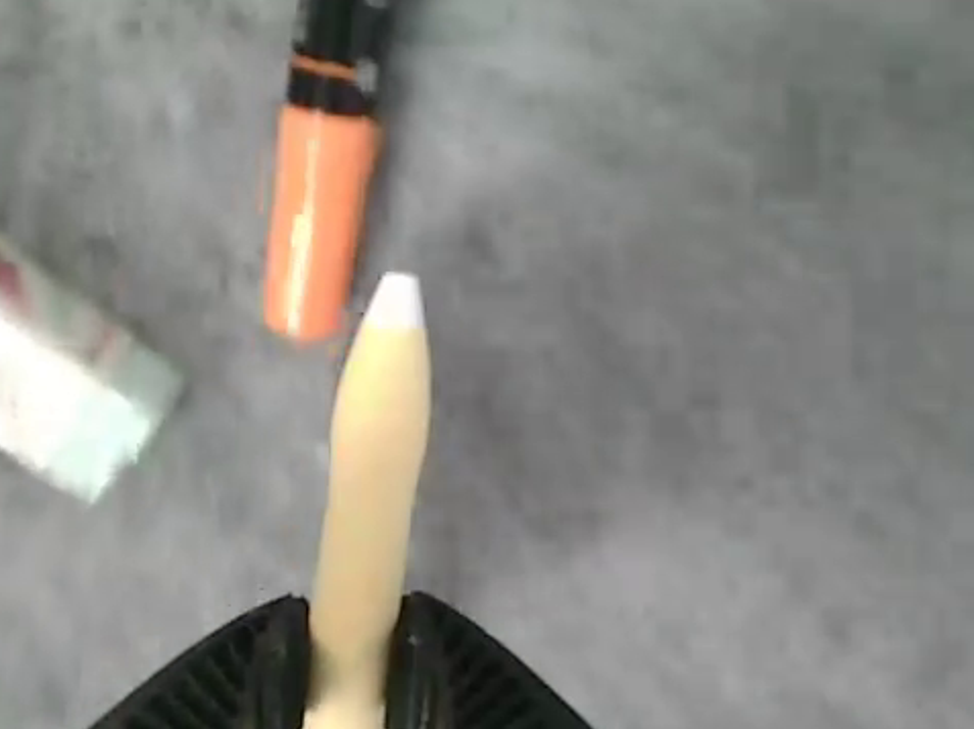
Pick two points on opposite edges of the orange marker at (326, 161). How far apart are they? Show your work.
True size ≈ 1.1 cm
Opposite edges: (276, 156), (375, 166)
Apparent size = √((375 - 276)² + (166 - 156)²) = 100 px
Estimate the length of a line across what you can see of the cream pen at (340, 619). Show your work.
True size ≈ 1.1 cm
Opposite edges: (312, 615), (393, 627)
Apparent size = √((393 - 312)² + (627 - 615)²) = 82 px
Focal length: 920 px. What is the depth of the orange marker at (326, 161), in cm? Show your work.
Depth = focal length · true size / apparent size = 920 · 1.1 / 100 = 10.1 cm
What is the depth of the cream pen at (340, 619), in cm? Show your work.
Depth = focal length · true size / apparent size = 920 · 1.1 / 82 = 12.3 cm
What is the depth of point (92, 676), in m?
0.148
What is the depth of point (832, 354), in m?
0.119
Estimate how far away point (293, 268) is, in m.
0.106
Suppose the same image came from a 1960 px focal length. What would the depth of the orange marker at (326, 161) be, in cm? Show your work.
Depth = focal length · true size / apparent size = 1960 · 1.1 / 100 = 21.6 cm
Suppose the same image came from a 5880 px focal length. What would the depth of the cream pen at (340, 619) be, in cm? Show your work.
Depth = focal length · true size / apparent size = 5880 · 1.1 / 82 = 78.9 cm
